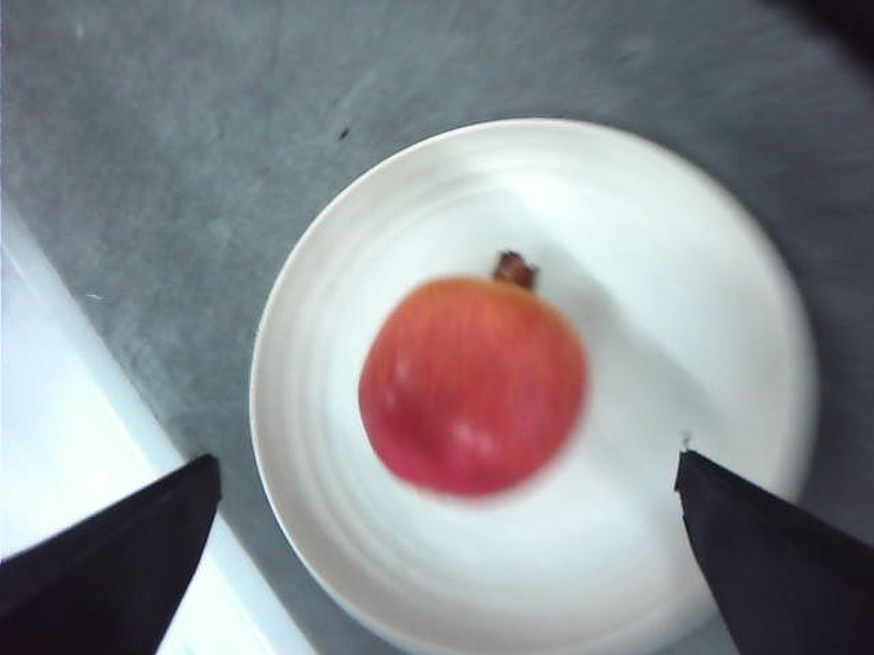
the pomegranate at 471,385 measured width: 7.3 cm.
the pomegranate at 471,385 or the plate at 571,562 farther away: The plate.
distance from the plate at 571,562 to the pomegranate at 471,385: 9.6 cm.
